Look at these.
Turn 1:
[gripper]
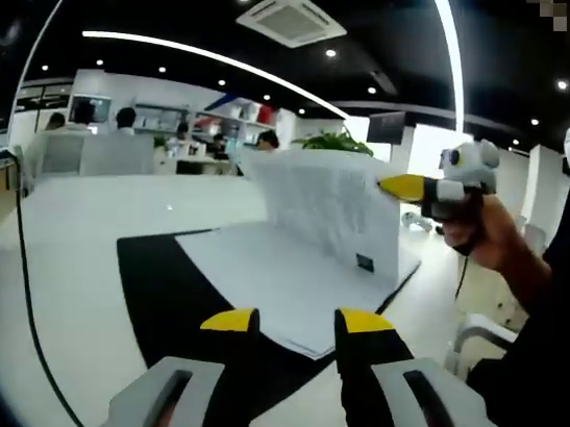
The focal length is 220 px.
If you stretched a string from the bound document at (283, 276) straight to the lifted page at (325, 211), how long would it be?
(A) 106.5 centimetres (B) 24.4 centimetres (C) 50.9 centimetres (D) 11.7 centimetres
D
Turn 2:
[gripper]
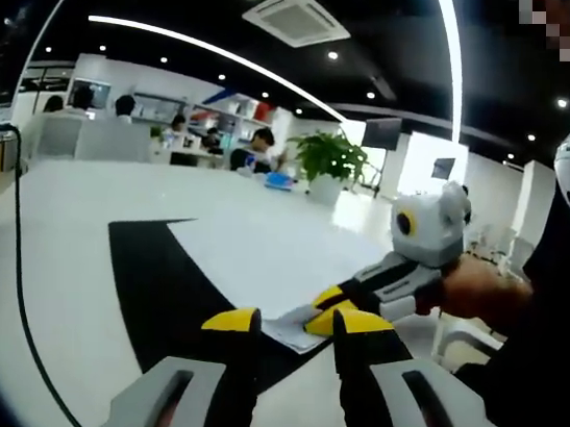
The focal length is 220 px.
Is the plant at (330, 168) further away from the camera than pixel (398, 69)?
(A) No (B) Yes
A
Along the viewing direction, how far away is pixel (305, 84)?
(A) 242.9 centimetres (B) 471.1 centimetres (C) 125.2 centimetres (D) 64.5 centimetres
B
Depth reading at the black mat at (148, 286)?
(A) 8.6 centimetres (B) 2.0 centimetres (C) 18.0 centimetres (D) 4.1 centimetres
C
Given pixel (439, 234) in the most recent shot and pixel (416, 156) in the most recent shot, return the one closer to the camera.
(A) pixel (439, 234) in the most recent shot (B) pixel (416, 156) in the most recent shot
A
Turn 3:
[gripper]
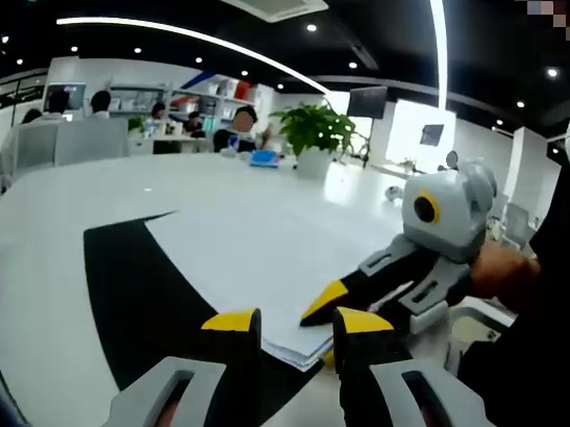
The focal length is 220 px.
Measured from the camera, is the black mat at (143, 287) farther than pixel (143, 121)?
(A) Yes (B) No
B
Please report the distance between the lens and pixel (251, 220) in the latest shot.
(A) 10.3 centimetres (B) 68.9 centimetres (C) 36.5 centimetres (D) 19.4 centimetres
C
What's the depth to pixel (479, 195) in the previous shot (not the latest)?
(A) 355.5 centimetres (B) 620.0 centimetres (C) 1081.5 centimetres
A
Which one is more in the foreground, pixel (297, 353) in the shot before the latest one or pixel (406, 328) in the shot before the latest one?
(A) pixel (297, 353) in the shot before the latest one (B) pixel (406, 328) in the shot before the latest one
A
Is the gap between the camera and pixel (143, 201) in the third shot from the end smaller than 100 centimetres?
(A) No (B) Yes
B
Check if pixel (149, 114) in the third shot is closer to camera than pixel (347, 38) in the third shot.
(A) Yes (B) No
B
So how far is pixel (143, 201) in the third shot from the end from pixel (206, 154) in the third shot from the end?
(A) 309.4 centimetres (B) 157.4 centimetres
A
